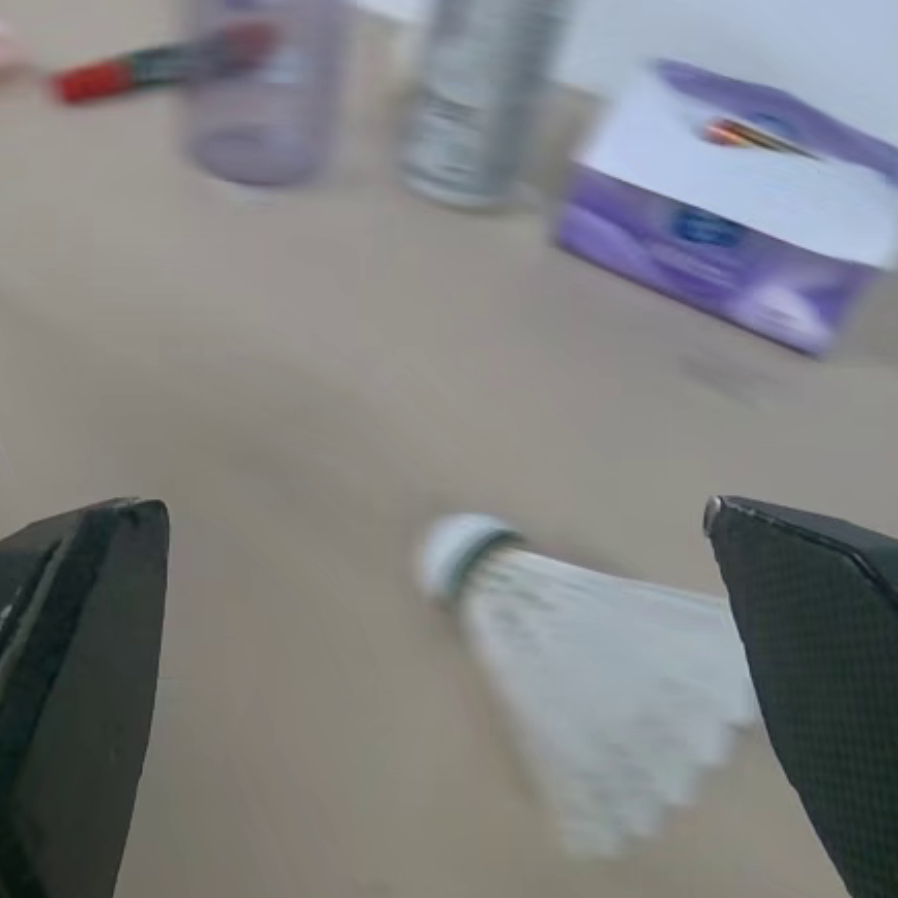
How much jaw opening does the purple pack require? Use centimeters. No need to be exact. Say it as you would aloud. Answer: twelve centimetres
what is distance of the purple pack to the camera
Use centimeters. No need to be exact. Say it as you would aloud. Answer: thirty-one centimetres
